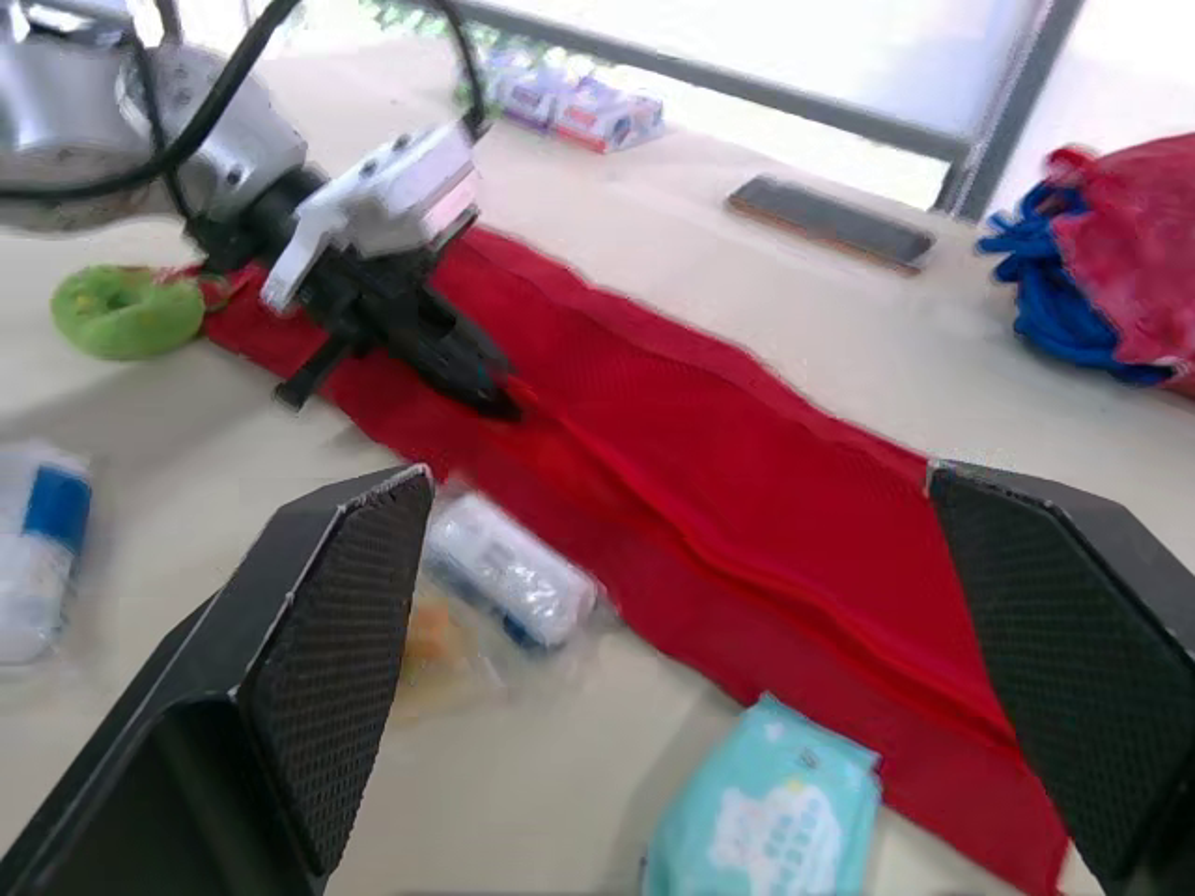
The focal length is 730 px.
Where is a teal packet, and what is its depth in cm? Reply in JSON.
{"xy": [773, 820], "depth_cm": 19.1}
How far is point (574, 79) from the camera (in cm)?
64.3
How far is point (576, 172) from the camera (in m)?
0.58
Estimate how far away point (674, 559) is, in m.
0.28
